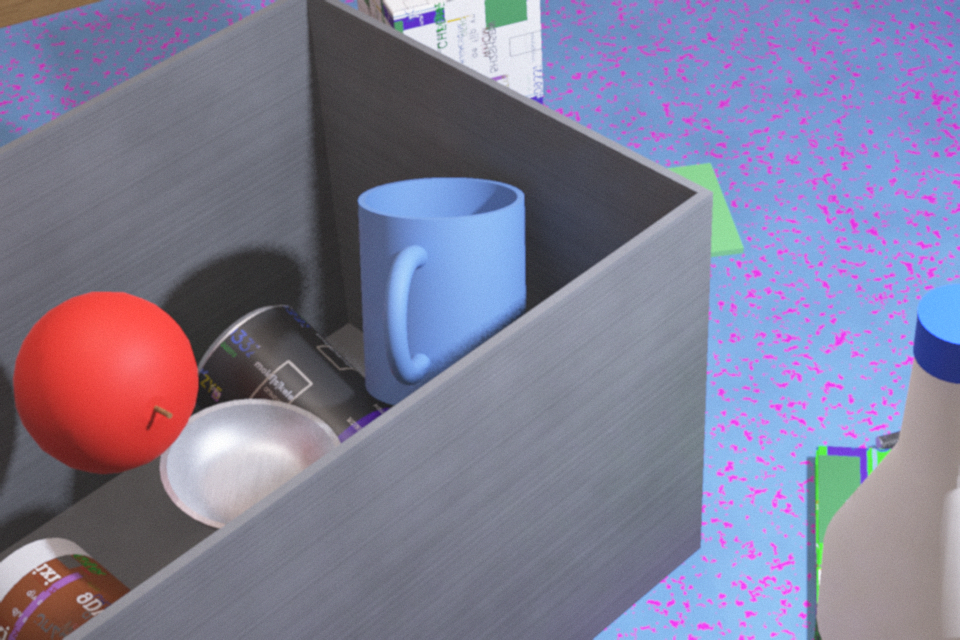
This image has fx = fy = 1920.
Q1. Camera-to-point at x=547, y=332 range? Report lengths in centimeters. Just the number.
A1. 76.4

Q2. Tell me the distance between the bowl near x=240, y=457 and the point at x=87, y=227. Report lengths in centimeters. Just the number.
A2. 13.9

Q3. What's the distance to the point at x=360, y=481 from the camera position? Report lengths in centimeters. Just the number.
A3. 71.7

